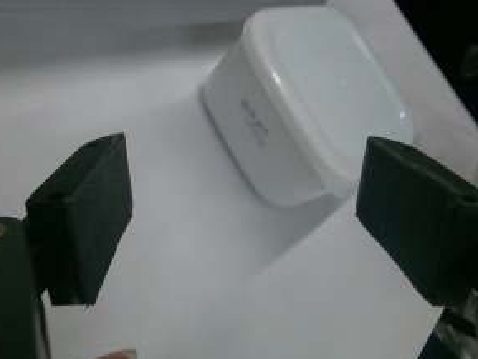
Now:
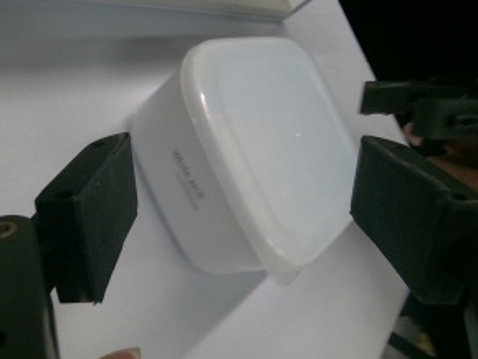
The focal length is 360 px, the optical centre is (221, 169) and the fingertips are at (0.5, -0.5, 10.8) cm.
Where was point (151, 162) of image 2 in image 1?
[221, 113]
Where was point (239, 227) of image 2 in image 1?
[301, 154]
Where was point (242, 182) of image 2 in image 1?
[300, 114]
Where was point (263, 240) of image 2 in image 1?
[325, 164]
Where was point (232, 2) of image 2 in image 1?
out of view
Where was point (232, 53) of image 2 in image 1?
[282, 20]
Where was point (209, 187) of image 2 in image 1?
[273, 124]
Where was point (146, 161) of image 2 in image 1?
[216, 112]
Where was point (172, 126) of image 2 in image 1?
[239, 81]
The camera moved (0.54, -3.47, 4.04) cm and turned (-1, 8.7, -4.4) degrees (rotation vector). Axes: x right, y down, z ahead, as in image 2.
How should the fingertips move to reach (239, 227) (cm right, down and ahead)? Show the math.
Same point in image 1: (301, 154)
Lens distortion: small
Corrected for the turn = (301, 154) rotated by (1, -8.7, 4.4) degrees = (246, 152)
Disparity in y = 152 - 227 = -75 px
Pixels from centre = 152 - 169 = -17 px
Depth = (focal length * move down - pixels from centre * move ahead) / disparity = (360 * (-3.47) - (-17) * 4.04) / (-75) = (-1249.2 - (-68.68)) / (-75) = -1180.52 / (-75) = 15.7 cm
Right of the camera = (x - centre x) * depth / focal length = (239 - 221) * 15.7 / 360 = 0.8 cm
Down from the camera = (y - centre y) * depth / focal length = (227 - 169) * 15.7 / 360 = 2.5 cm
From the fingertips = (right, down, depth) - fingertips = (0.8, 2.5, 15.7) - (0.5, -0.5, 10.8) = (0.3, 3.0, 4.9) cm
Between the fingers? no
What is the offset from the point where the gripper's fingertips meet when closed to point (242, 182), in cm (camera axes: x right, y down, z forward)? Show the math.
Same point in image 1: (300, 114)
Lens distortion: small
Corrected for the turn = (300, 114) rotated by (1, -8.7, 4.4) degrees = (248, 113)
Disparity in y = 113 - 182 = -69 px
Pixels from centre = 113 - 169 = -56 px
Depth = (focal length * move down - pixels from centre * move ahead) / disparity = (360 * (-3.47) - (-56) * 4.04) / (-69) = (-1249.2 - (-226.24)) / (-69) = -1022.96 / (-69) = 14.8 cm
Right of the camera = (x - centre x) * depth / focal length = (242 - 221) * 14.8 / 360 = 0.9 cm
Down from the camera = (y - centre y) * depth / focal length = (182 - 169) * 14.8 / 360 = 0.5 cm
From the fingertips = (right, down, depth) - fingertips = (0.9, 0.5, 14.8) - (0.5, -0.5, 10.8) = (0.4, 1.0, 4.0) cm
Between the fingers? no
